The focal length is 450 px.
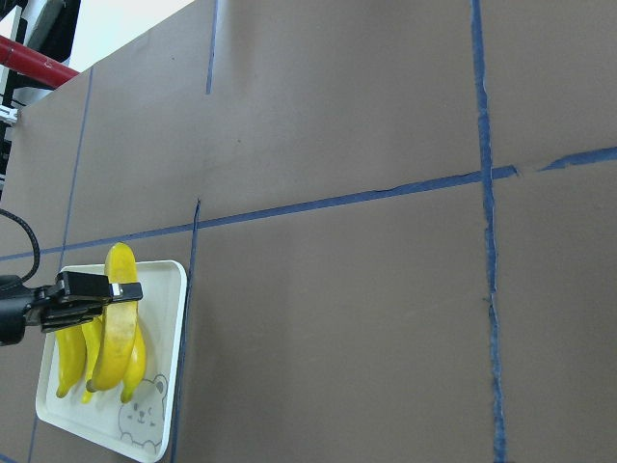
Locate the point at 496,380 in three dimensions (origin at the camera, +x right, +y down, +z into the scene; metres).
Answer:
(0.149, 0.120, 0.356)

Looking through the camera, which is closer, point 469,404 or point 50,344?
point 469,404

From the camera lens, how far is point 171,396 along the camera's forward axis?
58.4cm

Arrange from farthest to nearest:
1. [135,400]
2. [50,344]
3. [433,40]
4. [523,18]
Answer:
[50,344], [135,400], [433,40], [523,18]

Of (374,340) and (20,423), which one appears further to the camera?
(20,423)

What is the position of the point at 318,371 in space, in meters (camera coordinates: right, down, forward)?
(0.009, 0.146, 0.459)

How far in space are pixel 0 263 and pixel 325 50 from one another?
0.96 metres

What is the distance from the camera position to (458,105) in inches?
16.67

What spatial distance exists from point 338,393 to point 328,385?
0.01m

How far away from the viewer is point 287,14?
60.1 cm

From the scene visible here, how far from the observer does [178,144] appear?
700mm

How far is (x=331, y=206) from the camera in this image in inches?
19.35

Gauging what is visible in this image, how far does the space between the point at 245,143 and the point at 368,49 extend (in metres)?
0.20

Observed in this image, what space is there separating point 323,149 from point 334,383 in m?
0.26

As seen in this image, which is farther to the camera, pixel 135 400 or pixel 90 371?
pixel 90 371

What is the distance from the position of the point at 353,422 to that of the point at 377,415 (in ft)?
0.09

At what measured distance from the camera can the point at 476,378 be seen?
0.36 m

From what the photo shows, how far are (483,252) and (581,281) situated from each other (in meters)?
0.08

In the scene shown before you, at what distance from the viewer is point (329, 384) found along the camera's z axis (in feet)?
1.47

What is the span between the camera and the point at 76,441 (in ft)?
2.31

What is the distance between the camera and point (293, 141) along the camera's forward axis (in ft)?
1.80

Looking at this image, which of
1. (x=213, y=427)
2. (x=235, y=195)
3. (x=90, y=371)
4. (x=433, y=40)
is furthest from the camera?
(x=90, y=371)

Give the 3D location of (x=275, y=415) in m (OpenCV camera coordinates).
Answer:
(-0.037, 0.200, 0.481)
